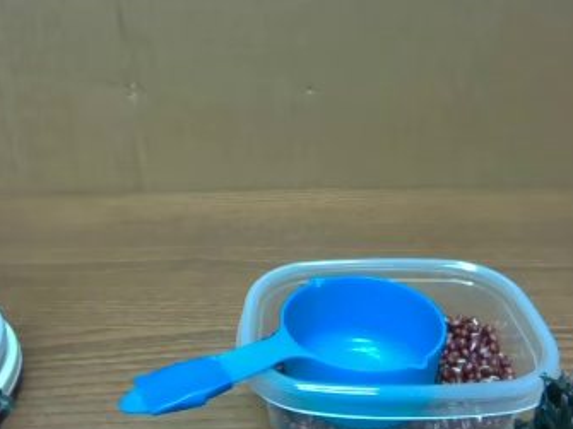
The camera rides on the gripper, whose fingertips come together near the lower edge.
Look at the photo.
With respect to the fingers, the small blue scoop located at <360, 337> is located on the right.
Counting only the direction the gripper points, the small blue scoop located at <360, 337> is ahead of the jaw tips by 19.9 centimetres.
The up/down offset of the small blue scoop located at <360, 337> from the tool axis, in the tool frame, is 13.7 centimetres down.
